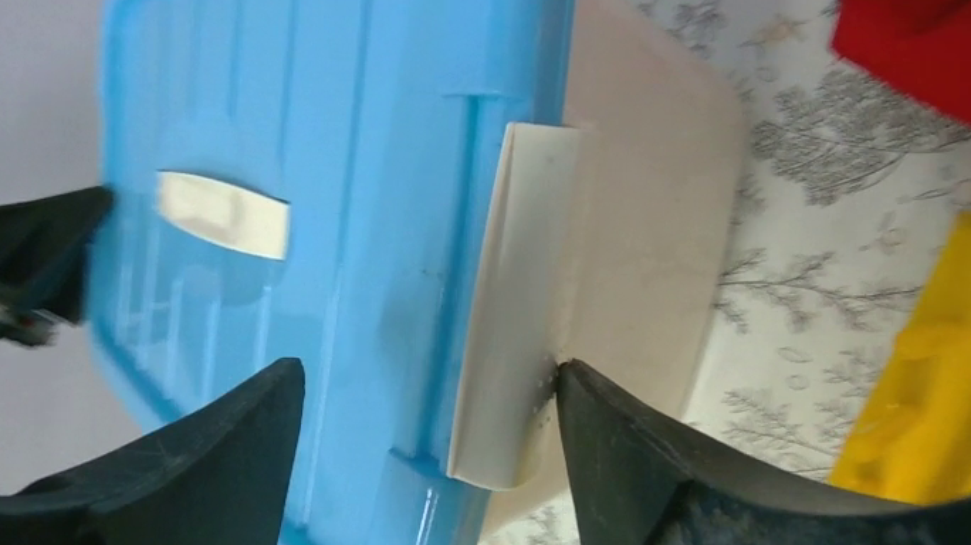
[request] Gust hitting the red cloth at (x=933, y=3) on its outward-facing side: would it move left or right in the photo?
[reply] left
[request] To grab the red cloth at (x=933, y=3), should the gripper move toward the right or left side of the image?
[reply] right
